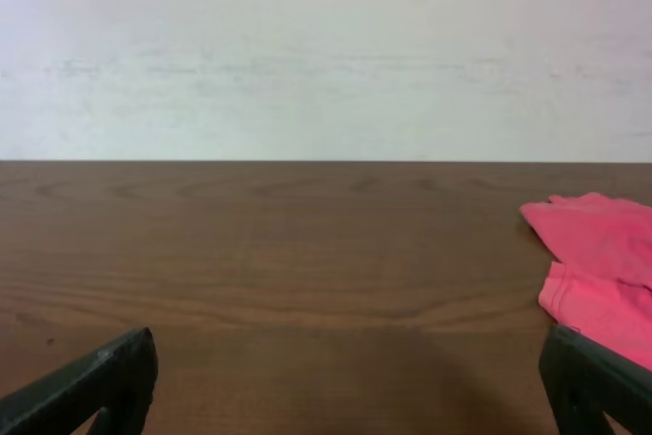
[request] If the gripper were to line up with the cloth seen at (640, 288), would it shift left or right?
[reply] Right.
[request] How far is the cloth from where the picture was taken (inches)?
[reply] 13.2 inches.
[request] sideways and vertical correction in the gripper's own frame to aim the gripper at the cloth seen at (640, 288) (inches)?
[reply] Right 10.0 inches, down 4.9 inches.
